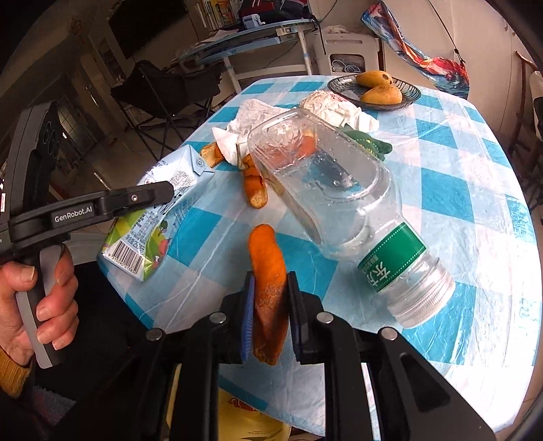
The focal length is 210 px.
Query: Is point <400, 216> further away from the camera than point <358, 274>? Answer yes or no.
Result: no
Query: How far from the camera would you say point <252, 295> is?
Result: 98 millimeters
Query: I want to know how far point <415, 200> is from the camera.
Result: 143 millimeters
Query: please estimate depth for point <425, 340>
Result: 86 millimeters
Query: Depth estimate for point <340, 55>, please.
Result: 811 millimeters
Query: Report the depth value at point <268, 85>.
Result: 371 millimeters
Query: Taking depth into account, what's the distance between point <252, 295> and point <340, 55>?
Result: 1274 millimeters
